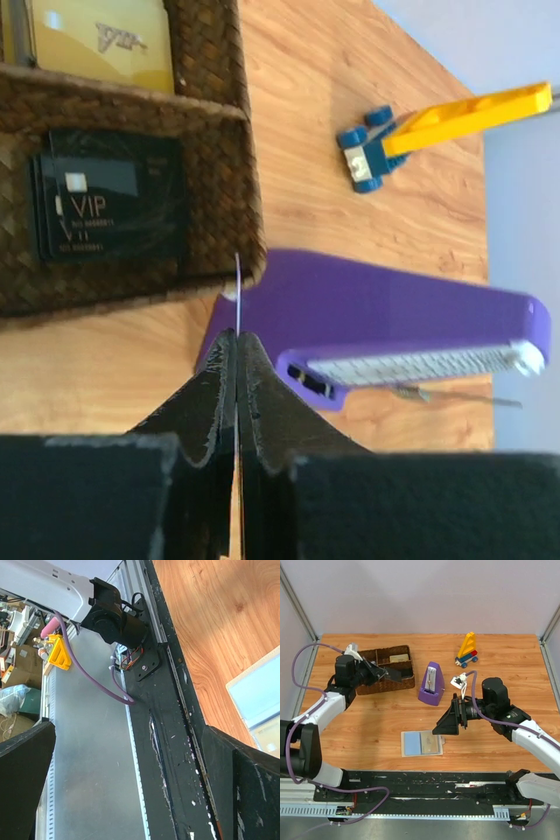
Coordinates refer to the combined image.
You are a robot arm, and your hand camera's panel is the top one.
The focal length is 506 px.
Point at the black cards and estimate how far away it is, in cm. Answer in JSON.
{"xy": [110, 210], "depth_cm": 27.7}
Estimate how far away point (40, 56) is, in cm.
24.6
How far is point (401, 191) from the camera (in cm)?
58.3
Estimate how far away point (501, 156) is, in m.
0.818
